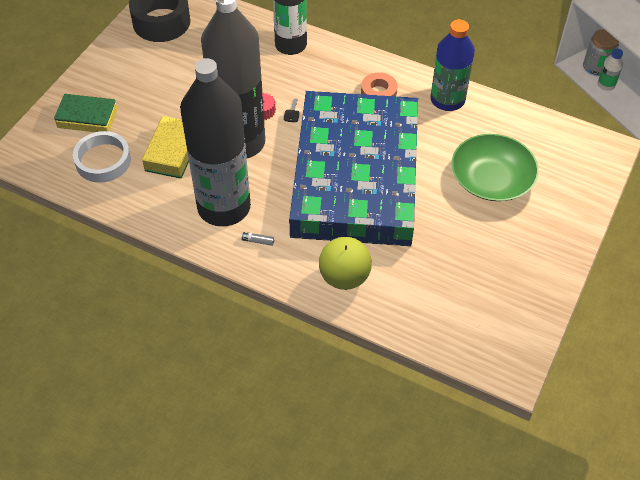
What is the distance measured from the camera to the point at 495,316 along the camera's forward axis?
1.417 meters

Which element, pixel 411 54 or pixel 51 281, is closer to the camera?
pixel 51 281

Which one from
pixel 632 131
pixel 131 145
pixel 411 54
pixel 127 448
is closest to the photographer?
pixel 131 145

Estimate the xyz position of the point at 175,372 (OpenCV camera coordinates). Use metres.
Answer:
(-0.343, 0.314, 2.229)

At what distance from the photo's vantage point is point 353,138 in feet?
5.104

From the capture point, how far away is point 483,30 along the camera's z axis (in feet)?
9.573

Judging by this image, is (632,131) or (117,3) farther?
(117,3)

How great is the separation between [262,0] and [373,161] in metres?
1.622

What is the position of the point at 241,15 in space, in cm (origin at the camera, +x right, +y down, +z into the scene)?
(-11.6, -33.3, 139.4)

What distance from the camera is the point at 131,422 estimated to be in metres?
2.155

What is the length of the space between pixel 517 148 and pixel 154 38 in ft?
2.295

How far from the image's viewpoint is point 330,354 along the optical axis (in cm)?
225.9

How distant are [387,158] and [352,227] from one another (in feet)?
0.477

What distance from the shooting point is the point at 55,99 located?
1.673 m

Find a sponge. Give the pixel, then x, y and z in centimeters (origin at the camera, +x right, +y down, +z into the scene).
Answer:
[85,113], at (-40.4, -21.8, 161.9)

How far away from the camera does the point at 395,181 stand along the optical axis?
59.18 inches

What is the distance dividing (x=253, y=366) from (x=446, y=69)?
0.956 m

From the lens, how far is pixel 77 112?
1620 mm
